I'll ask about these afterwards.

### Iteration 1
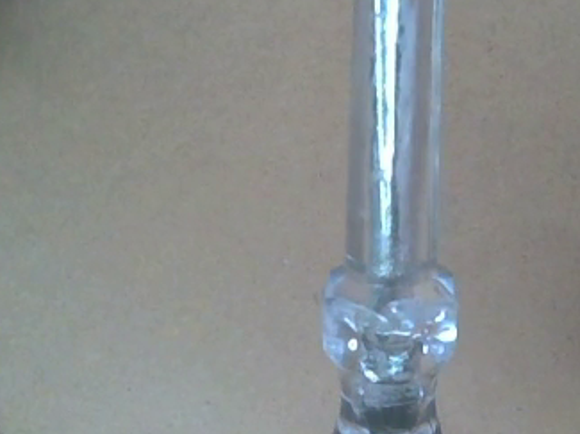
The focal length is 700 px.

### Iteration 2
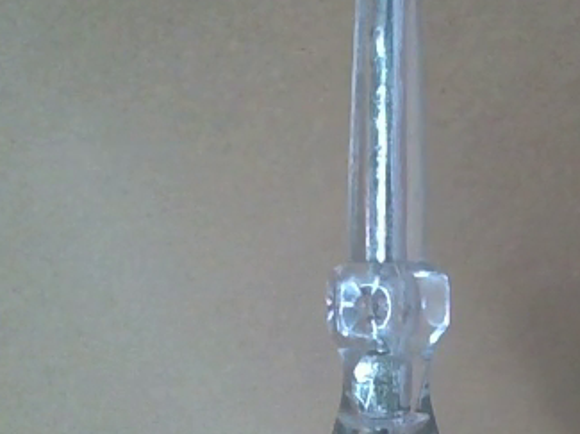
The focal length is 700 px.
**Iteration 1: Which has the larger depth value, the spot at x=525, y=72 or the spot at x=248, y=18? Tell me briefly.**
The spot at x=248, y=18, by depth.

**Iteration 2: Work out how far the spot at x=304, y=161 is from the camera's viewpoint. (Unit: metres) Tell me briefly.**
Around 0.168 metres.

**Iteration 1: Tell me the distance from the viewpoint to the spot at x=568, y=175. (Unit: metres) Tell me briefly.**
Around 0.165 metres.

